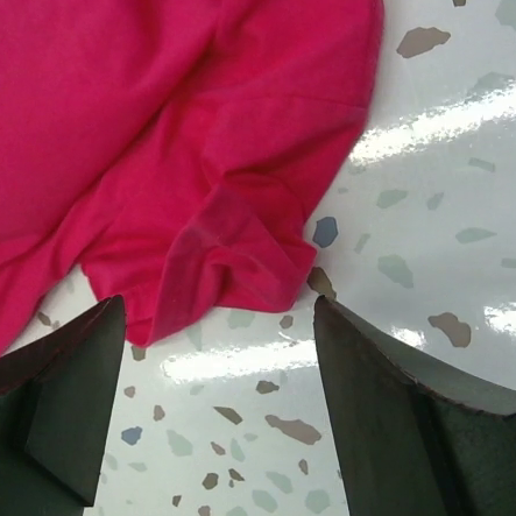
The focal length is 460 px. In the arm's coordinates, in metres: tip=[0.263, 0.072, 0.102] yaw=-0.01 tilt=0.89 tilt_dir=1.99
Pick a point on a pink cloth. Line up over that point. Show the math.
Pink cloth: pixel (147, 126)
Going straight down, the gripper lands at: (291, 279)
Offset right in the picture ≈ -0.088 m
Offset up in the picture ≈ 0.078 m
Picture right, in the arm's axes = (cos(yaw), sin(yaw)) = (cos(-0.01), sin(-0.01)) = (1.000, -0.010)
Picture up, in the arm's axes = (-sin(yaw), cos(yaw)) = (0.010, 1.000)
Move = offset right × picture right + offset up × picture up = -0.088 × (1.000, -0.010) + 0.078 × (0.010, 1.000) = (-0.087, 0.079) m
New position = tip + move = (0.263, 0.072) + (-0.087, 0.079) = (0.176, 0.151) m
Distance to move = √((-0.087)² + 0.079²) = 0.118 m
Lined up before moving (within 0.02 m)? 0.118 ≥ 0.02, so no
